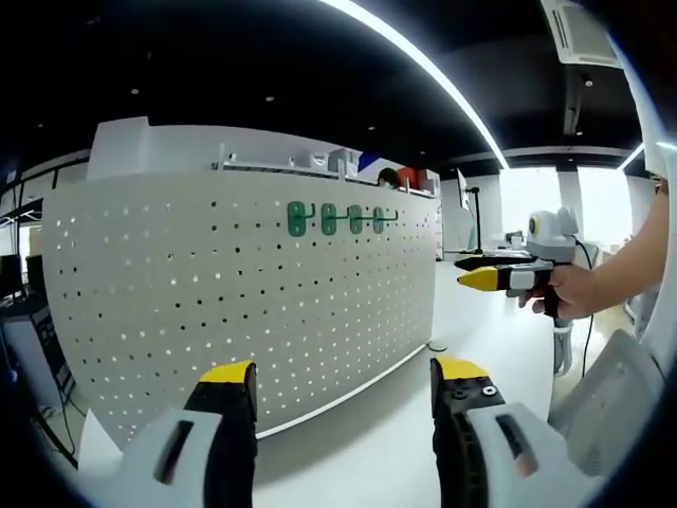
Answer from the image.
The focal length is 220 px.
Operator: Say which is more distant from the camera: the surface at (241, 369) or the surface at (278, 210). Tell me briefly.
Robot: Looks like the surface at (278, 210).
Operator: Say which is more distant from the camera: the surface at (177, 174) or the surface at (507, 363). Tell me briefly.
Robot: Looks like the surface at (507, 363).
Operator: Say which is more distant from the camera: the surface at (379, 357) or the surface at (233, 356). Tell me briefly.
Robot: Looks like the surface at (379, 357).
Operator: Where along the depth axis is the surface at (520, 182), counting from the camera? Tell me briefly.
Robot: About 393.8 centimetres from the camera.
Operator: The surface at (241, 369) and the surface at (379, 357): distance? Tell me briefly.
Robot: roughly 36.5 centimetres
